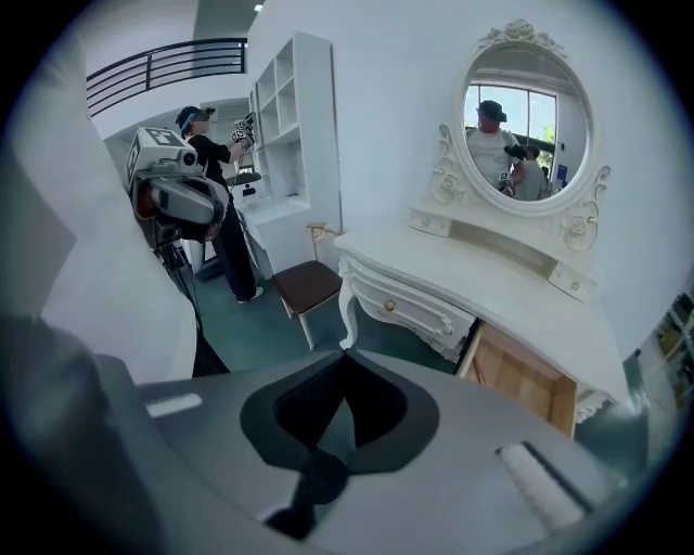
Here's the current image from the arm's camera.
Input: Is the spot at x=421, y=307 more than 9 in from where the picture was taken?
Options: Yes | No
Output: Yes
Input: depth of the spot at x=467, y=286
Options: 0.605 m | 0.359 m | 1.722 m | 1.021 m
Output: 0.359 m
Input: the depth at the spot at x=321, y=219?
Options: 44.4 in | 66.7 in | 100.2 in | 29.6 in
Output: 44.4 in
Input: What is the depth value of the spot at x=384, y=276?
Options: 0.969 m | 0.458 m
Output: 0.458 m
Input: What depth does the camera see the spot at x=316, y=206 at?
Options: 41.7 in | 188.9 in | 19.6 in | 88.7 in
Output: 41.7 in
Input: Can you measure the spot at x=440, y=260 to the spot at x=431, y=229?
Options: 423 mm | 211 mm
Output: 211 mm
